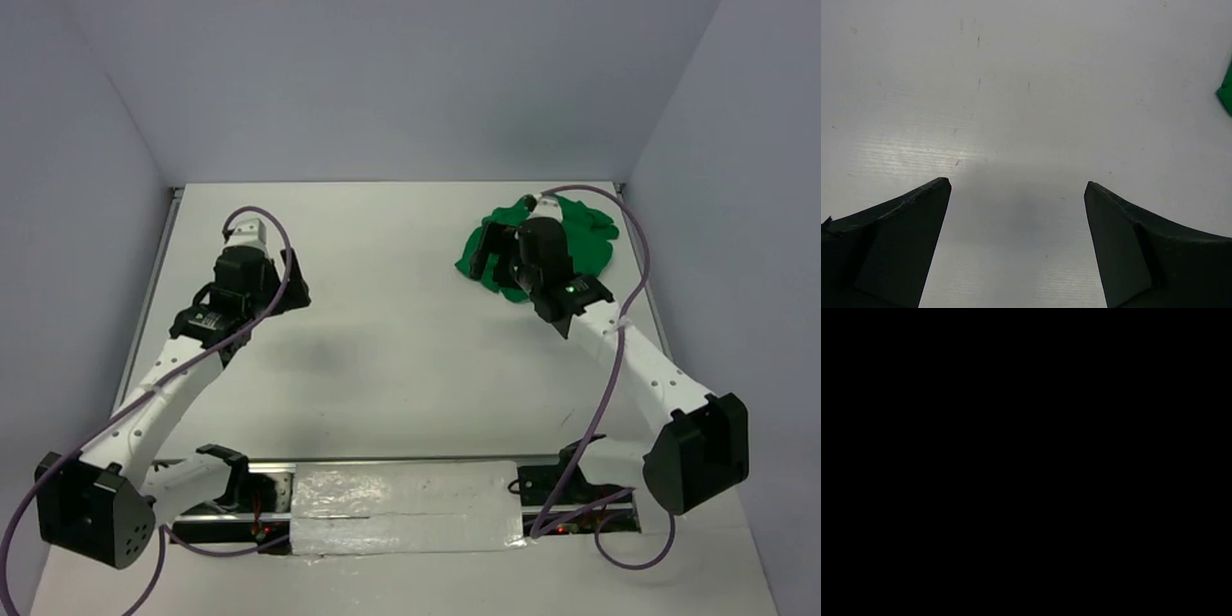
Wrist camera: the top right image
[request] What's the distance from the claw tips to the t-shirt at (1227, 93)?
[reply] Measured at the fingertips, my distance to the t-shirt at (1227, 93) is 40.2 centimetres.
